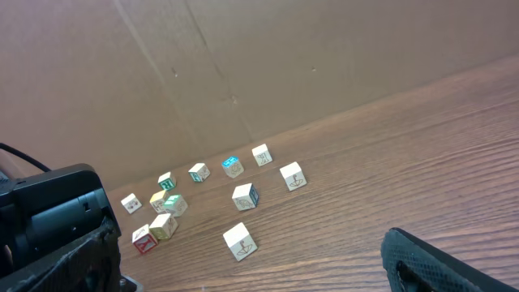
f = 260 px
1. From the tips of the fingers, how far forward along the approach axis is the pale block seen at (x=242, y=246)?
17.8 cm
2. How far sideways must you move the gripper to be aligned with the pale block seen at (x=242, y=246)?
Left by 2.0 cm
